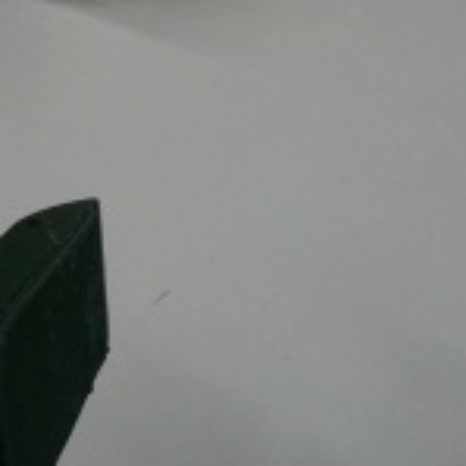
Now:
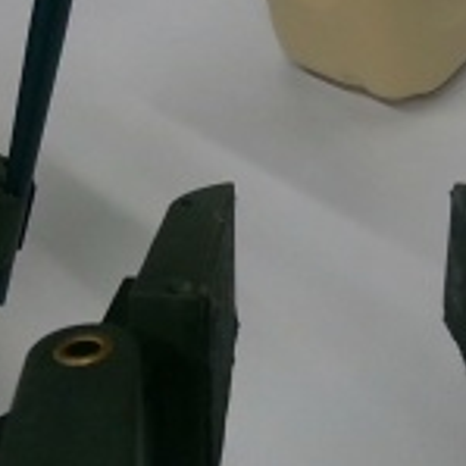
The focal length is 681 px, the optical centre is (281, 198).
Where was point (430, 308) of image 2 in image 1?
[176, 70]
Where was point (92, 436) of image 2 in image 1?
on the gripper
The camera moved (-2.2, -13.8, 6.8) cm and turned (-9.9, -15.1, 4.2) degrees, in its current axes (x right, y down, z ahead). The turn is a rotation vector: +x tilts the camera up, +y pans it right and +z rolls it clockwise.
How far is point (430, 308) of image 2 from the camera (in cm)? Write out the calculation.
Match in image 1: (176, 70)
Lens distortion: small
Without the rotation = (176, 70) rotated by (9.9, 15.1, -4.2) degrees = (342, -54)
Parallax in y = -54 − 308 = -362 px
Pixels from centre = -54 − 198 = -252 px
Depth = (focal length × move down − pixels from centre × move ahead) ÷ parallax = (681 × (-13.8) − (-252) × 6.8) ÷ (-362) = (-9397.8 − (-1713.6)) ÷ (-362) = -7684.2 ÷ (-362) = 21.2 cm
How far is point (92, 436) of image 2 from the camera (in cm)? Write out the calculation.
Match in image 1: it moves with the camera, so can't triangulate
Depth ≈ 5.8 cm
